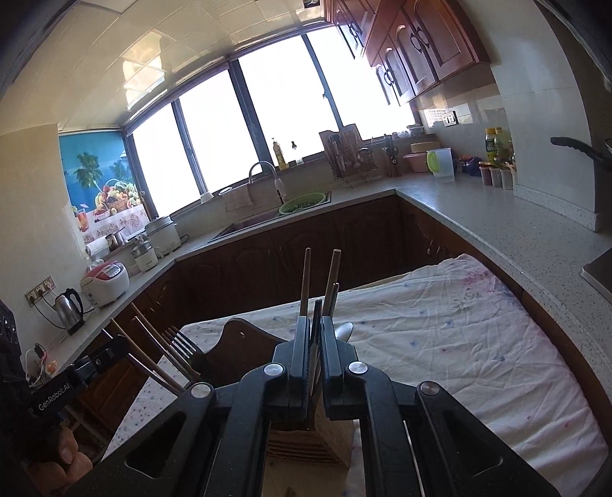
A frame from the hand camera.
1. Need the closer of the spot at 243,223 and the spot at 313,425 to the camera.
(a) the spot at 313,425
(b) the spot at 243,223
(a)
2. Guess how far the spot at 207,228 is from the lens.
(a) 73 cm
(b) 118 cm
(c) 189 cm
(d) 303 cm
(c)
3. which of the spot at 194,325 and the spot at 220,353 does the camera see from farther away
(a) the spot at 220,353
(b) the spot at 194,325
(b)
